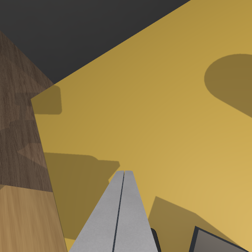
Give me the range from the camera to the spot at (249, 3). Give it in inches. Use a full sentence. Along the camera's viewing axis, the spot at (249, 3) is 9.5 inches out.
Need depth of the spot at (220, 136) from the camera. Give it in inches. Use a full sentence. In this image, the depth of the spot at (220, 136) is roughly 6.7 inches.
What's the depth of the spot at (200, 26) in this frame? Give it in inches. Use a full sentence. Seen from the camera, the spot at (200, 26) lies at a depth of 9.8 inches.
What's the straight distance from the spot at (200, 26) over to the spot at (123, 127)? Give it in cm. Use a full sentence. The distance separating the spot at (200, 26) and the spot at (123, 127) is roughly 19.7 centimetres.
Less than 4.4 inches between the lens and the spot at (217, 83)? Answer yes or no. no
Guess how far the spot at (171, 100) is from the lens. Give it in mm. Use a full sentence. The depth of the spot at (171, 100) is 206 millimetres.
